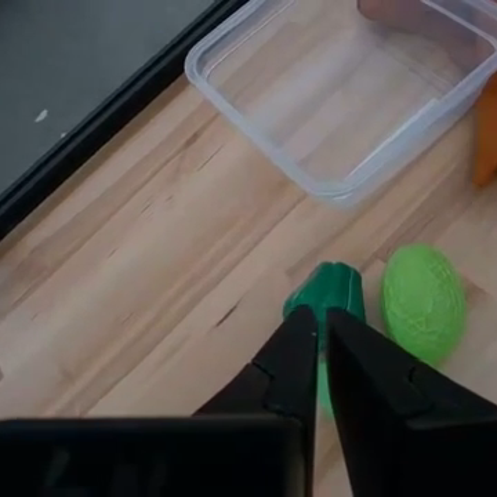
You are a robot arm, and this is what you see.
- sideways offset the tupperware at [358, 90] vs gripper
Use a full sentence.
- For the fingers to line up with the tupperware at [358, 90], the hand should shift 5.2 centimeters right.
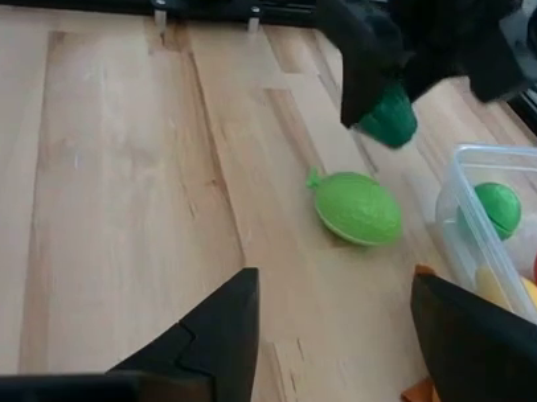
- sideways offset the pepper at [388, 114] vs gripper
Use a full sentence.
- For the fingers to line up with the pepper at [388, 114], the hand should shift 6.3 centimeters right.
